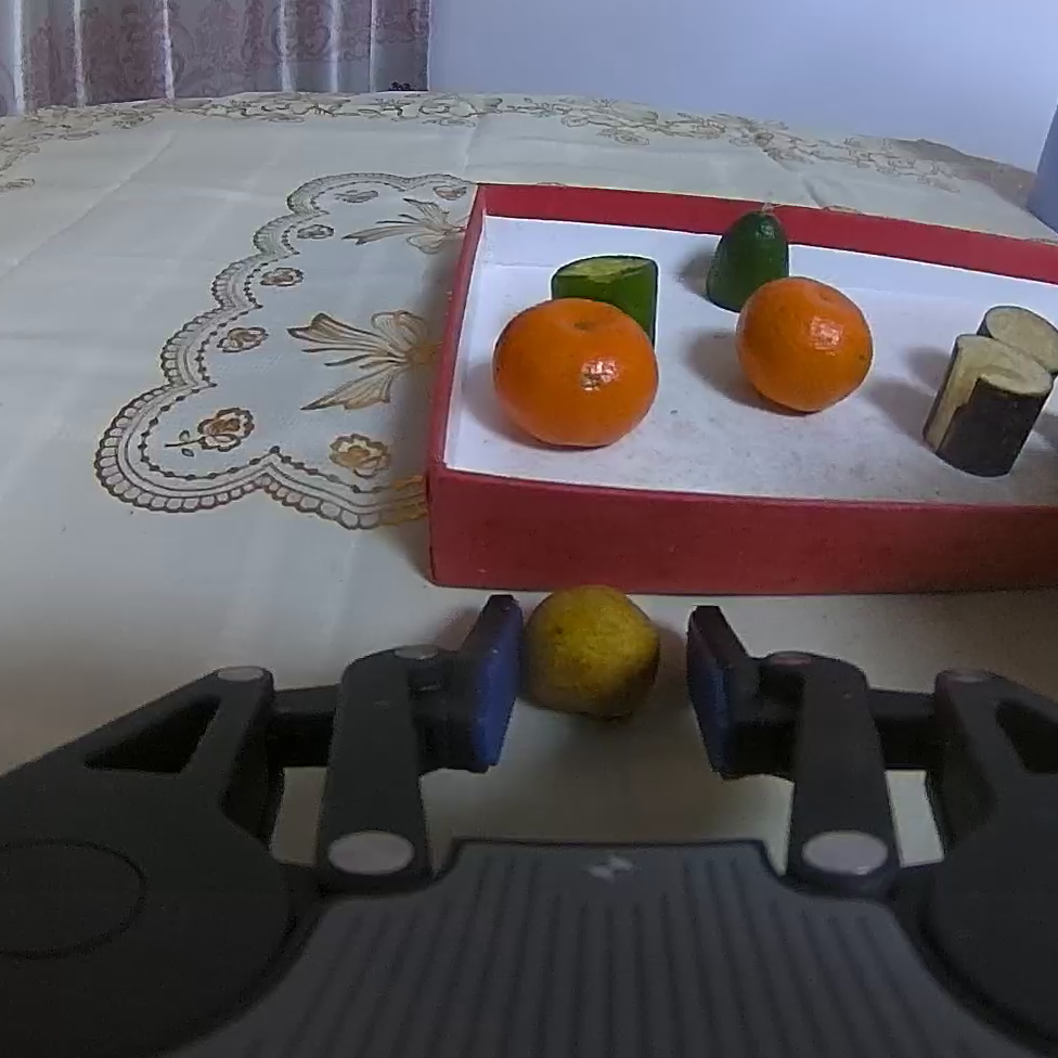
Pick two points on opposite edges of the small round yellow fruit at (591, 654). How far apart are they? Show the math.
Real size ≈ 2.5 cm
Endpoints: (589, 717), (594, 586)
Apparent size = √((594 − 589)² + (717 − 586)²) = 131 px
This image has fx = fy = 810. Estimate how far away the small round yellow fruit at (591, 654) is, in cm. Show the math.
Distance = focal length × real size / apparent size = 810 × 2.5 / 131 = 15.5 cm
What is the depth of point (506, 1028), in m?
0.04
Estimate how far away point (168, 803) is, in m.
0.06
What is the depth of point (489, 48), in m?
1.18
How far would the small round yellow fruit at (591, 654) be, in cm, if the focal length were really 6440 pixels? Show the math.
Distance = focal length × real size / apparent size = 6440 × 2.5 / 131 = 122.9 cm
